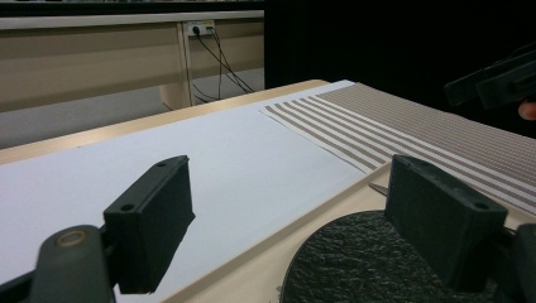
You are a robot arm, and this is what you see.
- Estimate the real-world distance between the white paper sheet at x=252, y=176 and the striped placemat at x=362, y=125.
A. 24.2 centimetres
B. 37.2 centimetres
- A
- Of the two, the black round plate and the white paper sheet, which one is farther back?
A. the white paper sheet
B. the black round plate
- A
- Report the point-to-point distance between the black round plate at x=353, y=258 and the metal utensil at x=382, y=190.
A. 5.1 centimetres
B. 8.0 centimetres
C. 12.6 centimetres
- C
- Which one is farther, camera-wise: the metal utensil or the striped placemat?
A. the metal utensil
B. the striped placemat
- B
